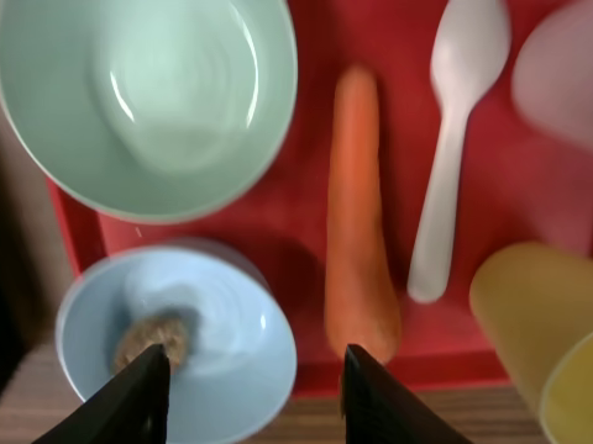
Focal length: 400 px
please estimate depth for the carrot
Report lengths in centimeters. Number only.
20.0
please estimate depth for the pale blue bowl @ 190,278
Report lengths in centimeters. Number only.
22.9
please estimate depth for the white spoon
Report lengths in centimeters. Number only.
18.2
please estimate depth for the yellow cup
Report lengths in centimeters. Number only.
16.0
In which direction and by how much should the end effector translate sideways to align with the pale blue bowl @ 190,278 in centimeters? Number only. Use signs: + is right.
-3.8
is the yellow cup on the gripper's right side
Yes.
